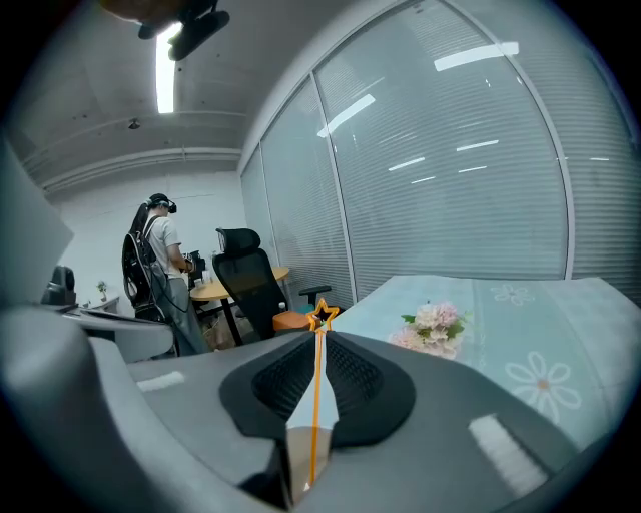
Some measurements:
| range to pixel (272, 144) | 1426 mm |
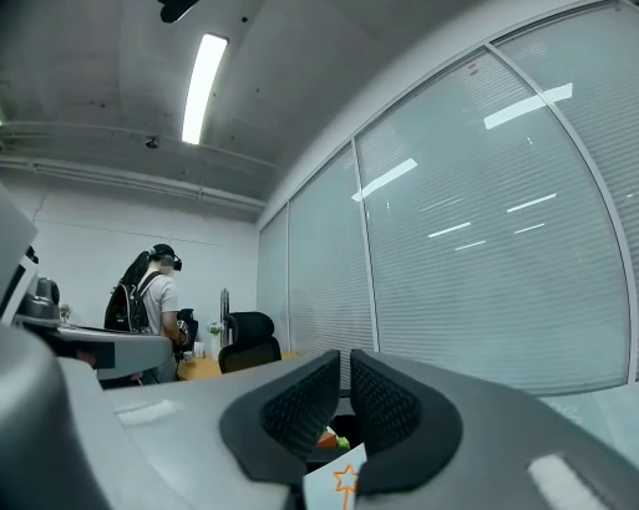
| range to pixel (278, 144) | 2868 mm |
